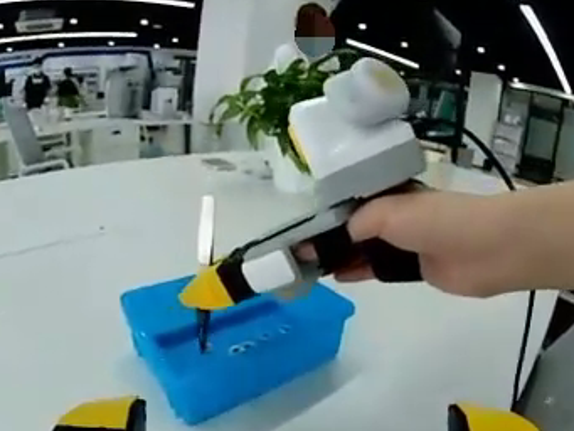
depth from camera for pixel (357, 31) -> 176.8 inches
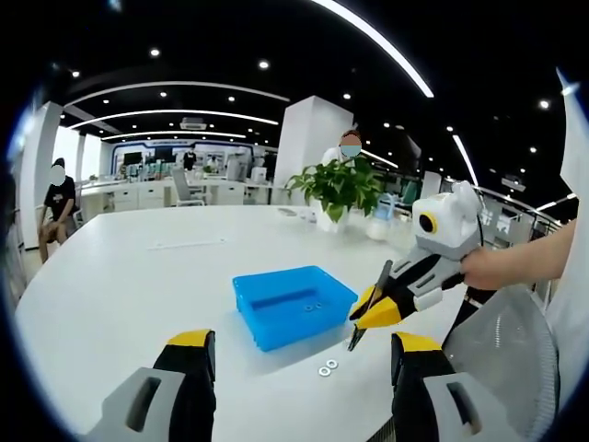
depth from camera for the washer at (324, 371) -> 8.1 inches
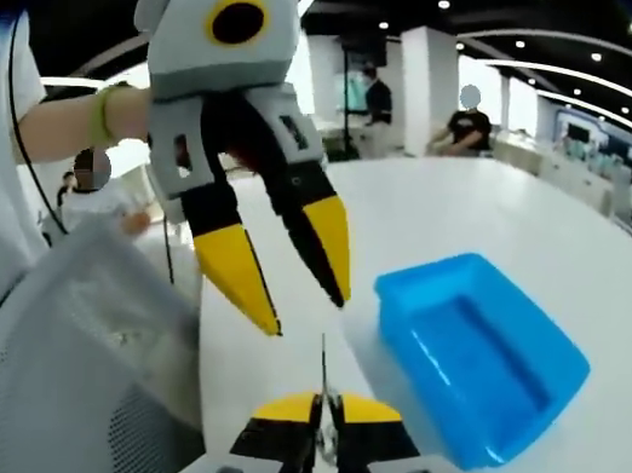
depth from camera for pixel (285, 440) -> 2.2 inches
